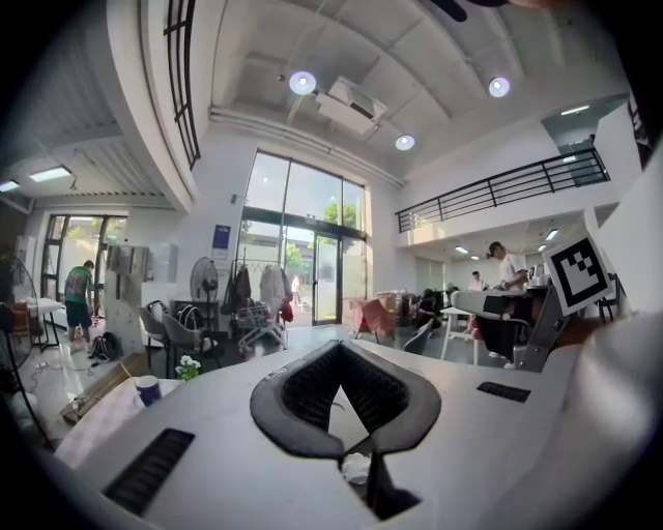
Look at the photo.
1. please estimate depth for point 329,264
422 cm
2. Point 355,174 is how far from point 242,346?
529 cm
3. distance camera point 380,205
505 cm
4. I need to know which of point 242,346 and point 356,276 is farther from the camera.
Point 356,276
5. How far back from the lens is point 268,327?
224 cm
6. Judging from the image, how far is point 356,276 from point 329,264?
97 cm
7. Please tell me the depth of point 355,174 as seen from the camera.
461 cm
